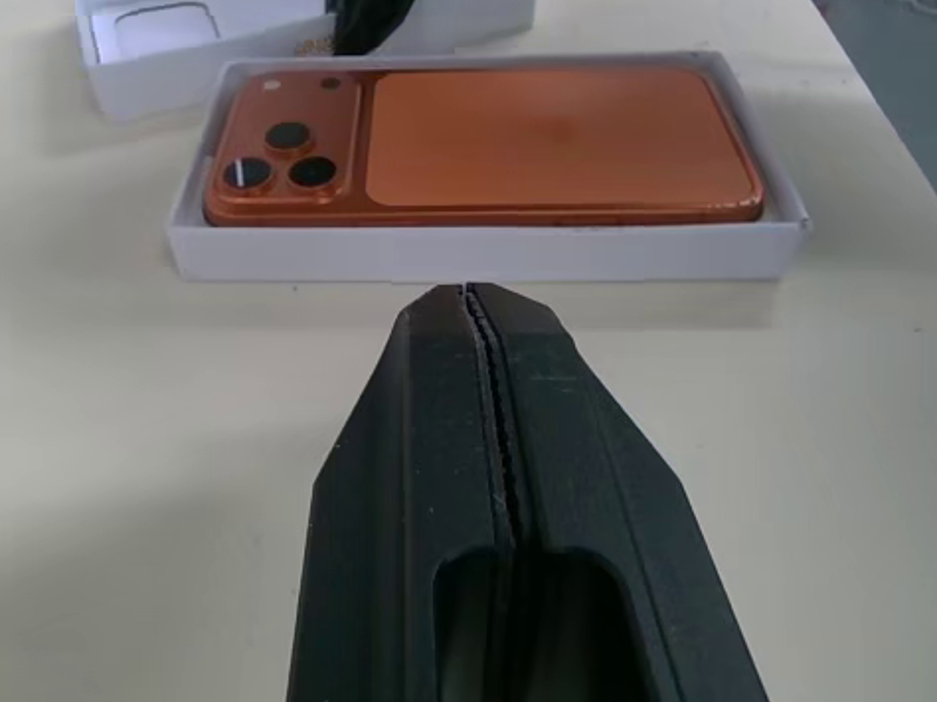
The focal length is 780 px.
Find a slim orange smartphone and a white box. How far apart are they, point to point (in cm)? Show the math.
Slim orange smartphone: at (671, 167), depth ≈ 22.0 cm
White box: at (679, 252), depth ≈ 21.2 cm
Difference across the image ≈ 2.4 cm
Depth difference = 22.0 − 21.2 = 0.8 cm
Distance = √(difference across the image² + depth difference²) = √(2.4² + 0.8²) = 2.5 cm
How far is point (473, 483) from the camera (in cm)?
6.2
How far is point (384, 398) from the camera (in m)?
0.073
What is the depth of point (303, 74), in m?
0.262
